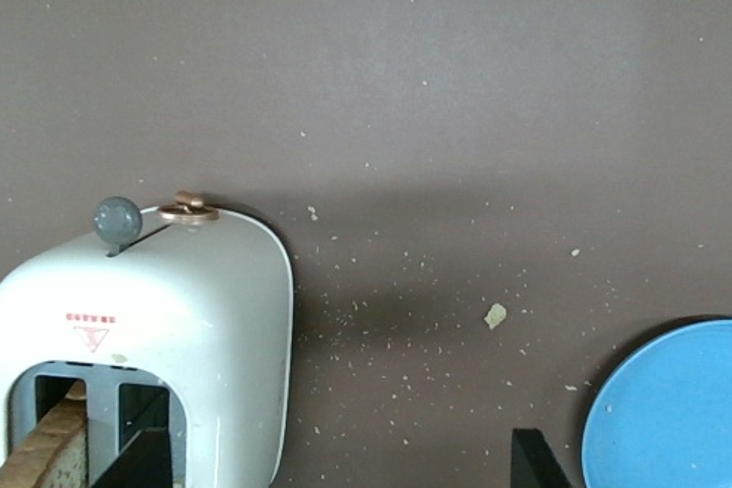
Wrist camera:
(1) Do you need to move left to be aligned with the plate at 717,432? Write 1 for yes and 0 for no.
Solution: 0
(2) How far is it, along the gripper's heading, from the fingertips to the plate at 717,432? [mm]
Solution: 269 mm
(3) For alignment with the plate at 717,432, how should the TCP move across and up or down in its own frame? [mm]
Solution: right 271 mm, then down 123 mm
